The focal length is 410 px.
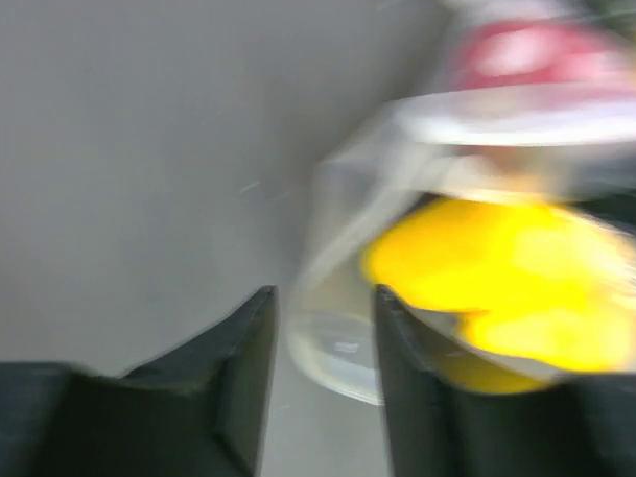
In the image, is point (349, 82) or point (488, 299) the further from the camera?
point (349, 82)

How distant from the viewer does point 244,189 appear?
251 millimetres

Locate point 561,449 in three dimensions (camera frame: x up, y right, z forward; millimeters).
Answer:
(-18, 21, 34)

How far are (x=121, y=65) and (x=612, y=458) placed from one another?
26.8cm

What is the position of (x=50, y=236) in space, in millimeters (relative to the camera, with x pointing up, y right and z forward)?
(1, -146, 222)

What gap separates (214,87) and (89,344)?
166mm

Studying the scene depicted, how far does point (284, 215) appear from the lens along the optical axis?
25.8 centimetres

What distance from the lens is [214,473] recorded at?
72 millimetres

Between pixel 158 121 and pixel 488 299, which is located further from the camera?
pixel 158 121

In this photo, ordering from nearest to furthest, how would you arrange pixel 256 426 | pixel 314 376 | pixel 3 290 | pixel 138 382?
pixel 138 382, pixel 256 426, pixel 3 290, pixel 314 376

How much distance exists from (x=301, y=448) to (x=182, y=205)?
0.566 feet

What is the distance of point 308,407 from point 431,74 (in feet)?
0.798

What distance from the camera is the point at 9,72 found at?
0.709ft

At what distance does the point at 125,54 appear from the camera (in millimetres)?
232

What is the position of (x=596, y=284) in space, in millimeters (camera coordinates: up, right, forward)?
(-20, 122, 176)

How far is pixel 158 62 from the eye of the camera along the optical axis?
23.7 centimetres

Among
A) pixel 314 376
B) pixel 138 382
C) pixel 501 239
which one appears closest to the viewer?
pixel 138 382

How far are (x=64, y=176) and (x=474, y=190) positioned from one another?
0.212 metres

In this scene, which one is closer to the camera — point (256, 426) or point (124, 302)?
point (256, 426)

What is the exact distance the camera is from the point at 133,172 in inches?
9.18

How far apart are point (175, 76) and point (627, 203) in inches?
9.05

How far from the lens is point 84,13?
0.741ft

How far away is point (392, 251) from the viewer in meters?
0.208
